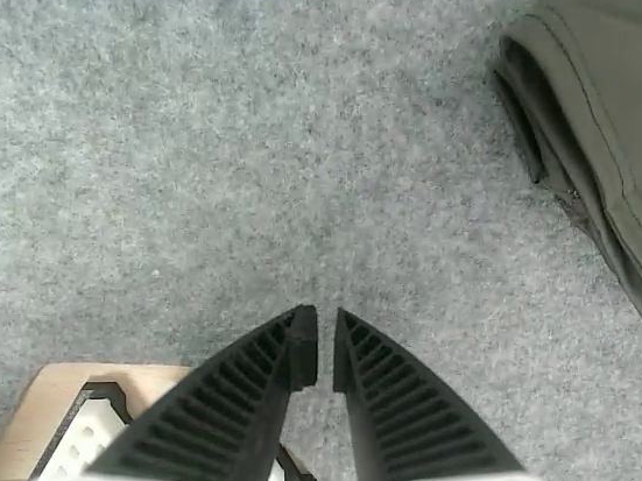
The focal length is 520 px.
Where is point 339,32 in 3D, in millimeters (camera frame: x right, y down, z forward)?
(8, -85, 214)

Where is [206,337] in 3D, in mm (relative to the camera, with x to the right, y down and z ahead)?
(-50, 42, 234)

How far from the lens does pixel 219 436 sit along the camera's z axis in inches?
3.51

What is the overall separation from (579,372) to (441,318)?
0.080 meters

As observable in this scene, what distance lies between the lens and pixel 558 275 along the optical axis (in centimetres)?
24.6

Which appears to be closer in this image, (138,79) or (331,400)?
(138,79)

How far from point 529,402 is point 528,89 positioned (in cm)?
15.4

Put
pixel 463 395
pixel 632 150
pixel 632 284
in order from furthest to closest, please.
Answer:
1. pixel 463 395
2. pixel 632 284
3. pixel 632 150

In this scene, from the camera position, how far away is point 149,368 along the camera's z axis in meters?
0.237

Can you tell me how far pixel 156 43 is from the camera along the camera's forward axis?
210mm

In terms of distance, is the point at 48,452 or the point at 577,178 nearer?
the point at 577,178

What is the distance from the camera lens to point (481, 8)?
0.216 metres

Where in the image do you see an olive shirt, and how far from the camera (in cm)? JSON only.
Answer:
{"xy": [630, 132], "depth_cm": 20.5}

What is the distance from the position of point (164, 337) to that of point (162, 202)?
0.194 feet

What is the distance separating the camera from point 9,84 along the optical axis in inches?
8.26

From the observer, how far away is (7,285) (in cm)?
22.7

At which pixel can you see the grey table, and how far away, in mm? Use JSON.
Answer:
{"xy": [199, 168], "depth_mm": 220}

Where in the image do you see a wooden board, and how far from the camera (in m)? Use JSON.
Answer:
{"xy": [35, 407], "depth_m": 0.241}

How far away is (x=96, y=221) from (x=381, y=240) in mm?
120

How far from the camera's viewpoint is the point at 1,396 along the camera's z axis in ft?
0.783
